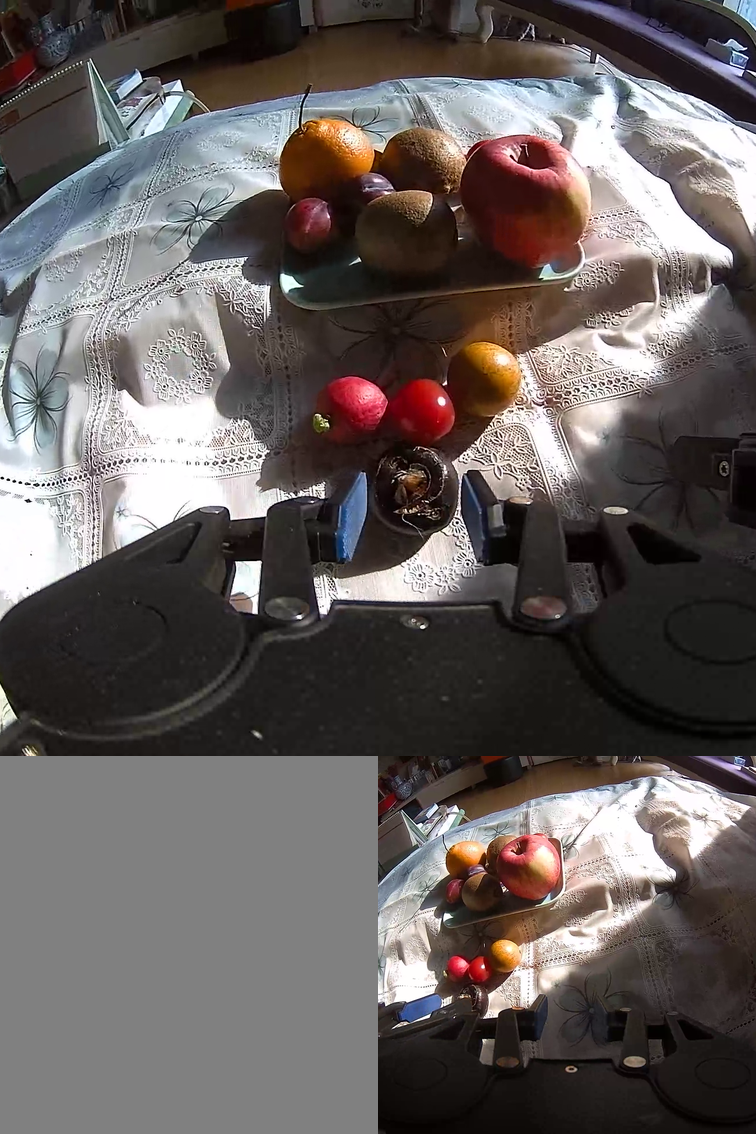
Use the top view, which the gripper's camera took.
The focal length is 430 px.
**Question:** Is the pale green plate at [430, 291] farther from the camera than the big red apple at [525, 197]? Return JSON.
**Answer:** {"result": true}

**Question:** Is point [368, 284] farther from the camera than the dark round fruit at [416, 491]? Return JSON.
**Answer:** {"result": true}

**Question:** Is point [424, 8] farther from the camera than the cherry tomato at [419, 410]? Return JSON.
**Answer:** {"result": true}

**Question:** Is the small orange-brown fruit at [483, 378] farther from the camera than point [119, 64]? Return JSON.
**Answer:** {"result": false}

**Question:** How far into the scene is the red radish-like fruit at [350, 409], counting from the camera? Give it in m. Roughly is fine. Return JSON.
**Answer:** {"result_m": 0.21}

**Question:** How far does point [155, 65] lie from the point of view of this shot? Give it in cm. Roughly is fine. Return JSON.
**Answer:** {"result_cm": 182}

